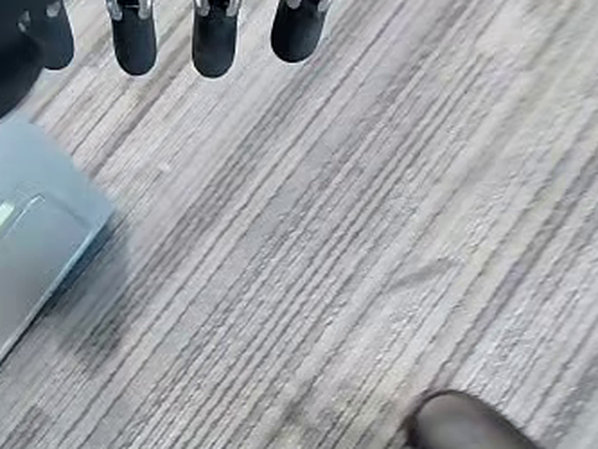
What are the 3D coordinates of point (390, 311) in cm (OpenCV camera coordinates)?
(7.3, 7.3, 51.1)

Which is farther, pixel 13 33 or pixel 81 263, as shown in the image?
pixel 81 263

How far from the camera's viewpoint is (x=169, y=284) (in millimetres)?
528

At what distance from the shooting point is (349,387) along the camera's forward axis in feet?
1.616

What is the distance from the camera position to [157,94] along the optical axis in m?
0.594

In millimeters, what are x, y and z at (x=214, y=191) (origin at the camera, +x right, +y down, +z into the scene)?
(-82, -33, 557)

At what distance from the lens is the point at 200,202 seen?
554 millimetres

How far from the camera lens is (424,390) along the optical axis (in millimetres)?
493

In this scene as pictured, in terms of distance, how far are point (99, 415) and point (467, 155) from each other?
403 mm

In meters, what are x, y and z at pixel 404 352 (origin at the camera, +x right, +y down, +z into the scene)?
(0.082, 0.105, 0.502)

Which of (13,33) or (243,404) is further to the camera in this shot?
(243,404)

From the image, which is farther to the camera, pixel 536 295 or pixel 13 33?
pixel 536 295

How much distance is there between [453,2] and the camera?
60.9cm

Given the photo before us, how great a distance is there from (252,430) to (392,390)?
118mm

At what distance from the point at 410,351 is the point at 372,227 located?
0.356 ft

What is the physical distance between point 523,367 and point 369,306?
0.392 ft

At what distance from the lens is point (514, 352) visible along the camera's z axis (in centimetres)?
50.4

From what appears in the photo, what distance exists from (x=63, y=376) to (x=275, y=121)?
1.060ft

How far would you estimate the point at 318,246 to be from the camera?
53.0 centimetres

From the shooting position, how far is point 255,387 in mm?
493

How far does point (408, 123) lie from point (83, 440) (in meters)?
0.416
